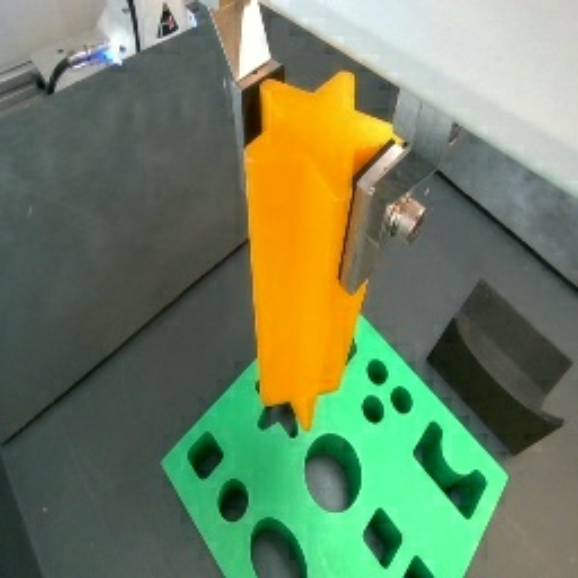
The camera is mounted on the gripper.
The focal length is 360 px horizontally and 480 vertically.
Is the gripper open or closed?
The gripper is partly open, with its jaws closed around an object.
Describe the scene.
A gripper with metal jaws holds a long orange star-shaped piece above a green board with holes of various shapes. A dark block with a curved cutout lies to the right on a dark grey surface. Dark grey panels stand around the area, and some white equipment with a cable is visible at the top left.
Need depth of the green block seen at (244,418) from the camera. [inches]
Around 13.4 inches
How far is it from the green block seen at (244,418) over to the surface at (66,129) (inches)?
Around 11.4 inches
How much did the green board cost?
I can't tell the green board's price from the photo.
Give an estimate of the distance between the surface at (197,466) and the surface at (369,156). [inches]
Around 12.1 inches
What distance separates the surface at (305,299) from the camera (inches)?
Around 6.2 inches
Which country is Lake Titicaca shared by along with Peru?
Bolivia
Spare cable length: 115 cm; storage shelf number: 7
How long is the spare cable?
The spare cable is 115 cm long.
